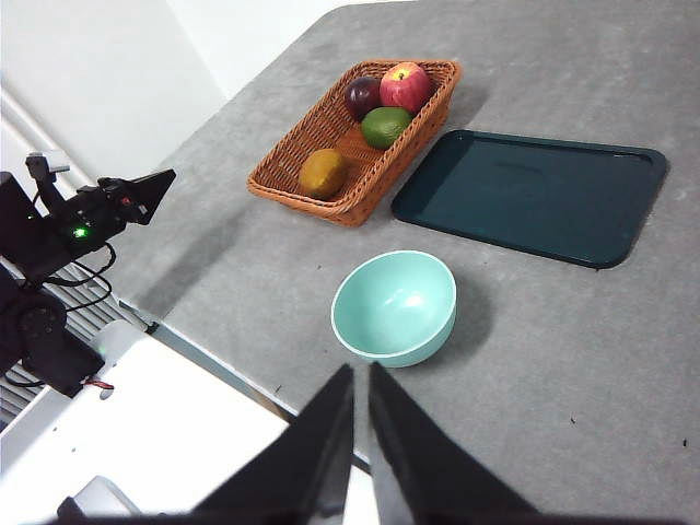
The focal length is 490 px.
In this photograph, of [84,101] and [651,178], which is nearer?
[651,178]

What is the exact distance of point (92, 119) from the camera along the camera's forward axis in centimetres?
144.0

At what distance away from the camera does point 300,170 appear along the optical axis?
0.65m

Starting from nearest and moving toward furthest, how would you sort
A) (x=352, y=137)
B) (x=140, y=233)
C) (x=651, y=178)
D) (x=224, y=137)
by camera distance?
(x=651, y=178) < (x=352, y=137) < (x=140, y=233) < (x=224, y=137)

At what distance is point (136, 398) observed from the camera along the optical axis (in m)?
0.56

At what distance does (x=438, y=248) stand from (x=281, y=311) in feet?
0.63

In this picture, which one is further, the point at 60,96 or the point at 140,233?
the point at 60,96

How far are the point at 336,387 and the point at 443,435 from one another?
0.03m

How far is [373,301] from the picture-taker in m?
0.51

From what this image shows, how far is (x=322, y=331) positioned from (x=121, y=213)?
269mm

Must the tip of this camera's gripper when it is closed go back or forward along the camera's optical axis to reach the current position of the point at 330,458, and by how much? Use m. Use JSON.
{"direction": "back", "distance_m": 0.040}

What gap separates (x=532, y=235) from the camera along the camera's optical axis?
509mm

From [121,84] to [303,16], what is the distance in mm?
623

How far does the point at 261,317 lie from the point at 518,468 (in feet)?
1.05

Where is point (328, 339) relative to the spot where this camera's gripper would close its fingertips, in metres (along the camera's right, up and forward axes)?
(-0.033, -0.054, 0.398)

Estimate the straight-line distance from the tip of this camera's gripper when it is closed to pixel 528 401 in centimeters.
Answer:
32.6

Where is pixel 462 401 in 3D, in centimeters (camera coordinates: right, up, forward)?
(8.9, -12.2, 42.6)

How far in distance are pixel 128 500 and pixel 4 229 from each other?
0.944ft

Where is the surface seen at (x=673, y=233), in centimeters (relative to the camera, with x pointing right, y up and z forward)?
(29.0, 2.6, 45.8)

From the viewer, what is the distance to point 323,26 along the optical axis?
106.0 centimetres

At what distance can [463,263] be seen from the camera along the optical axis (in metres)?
0.52

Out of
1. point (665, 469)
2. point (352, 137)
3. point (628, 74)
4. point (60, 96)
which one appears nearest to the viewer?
point (665, 469)

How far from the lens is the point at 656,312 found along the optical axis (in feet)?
1.37

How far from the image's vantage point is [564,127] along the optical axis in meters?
0.60

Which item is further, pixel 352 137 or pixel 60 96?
pixel 60 96

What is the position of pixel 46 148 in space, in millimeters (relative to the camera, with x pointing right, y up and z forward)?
(-857, 310, 1359)

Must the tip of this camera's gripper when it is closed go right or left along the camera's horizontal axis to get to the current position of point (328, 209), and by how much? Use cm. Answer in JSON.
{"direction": "left", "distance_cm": 3.6}
